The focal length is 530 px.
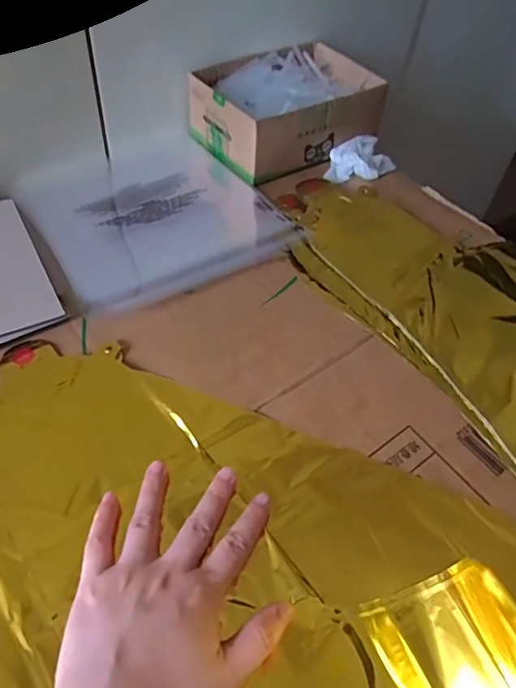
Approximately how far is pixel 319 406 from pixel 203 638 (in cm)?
17.9

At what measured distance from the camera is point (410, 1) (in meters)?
0.716

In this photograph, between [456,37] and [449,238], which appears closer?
[449,238]

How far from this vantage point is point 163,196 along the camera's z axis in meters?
0.552

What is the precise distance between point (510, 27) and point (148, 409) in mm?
1121

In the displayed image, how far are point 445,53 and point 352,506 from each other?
1152 millimetres

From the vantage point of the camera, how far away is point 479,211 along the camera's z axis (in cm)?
140.0

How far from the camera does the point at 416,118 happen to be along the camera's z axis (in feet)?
4.233

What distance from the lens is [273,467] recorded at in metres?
0.362

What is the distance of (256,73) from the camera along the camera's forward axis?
0.598 meters

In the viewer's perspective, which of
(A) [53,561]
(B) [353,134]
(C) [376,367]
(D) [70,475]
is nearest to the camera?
(A) [53,561]

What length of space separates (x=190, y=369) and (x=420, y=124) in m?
1.140

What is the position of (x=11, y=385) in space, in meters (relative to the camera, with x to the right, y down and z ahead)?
(-0.179, 0.030, 0.386)

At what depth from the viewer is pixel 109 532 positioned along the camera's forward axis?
1.038ft

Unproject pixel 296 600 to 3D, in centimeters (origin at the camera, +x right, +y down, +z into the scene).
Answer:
(2.3, 15.0, 31.1)

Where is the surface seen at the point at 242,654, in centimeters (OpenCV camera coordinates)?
(-0.8, 16.1, 27.6)

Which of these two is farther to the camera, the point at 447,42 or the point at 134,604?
the point at 447,42

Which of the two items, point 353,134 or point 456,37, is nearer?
point 353,134

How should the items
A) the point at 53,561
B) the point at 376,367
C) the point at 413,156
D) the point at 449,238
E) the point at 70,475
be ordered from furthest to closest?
the point at 413,156 → the point at 449,238 → the point at 376,367 → the point at 70,475 → the point at 53,561

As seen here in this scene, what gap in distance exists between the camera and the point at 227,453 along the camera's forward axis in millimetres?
364

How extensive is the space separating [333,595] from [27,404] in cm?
24.1

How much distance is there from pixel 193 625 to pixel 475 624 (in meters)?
0.151

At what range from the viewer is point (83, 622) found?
0.918 ft
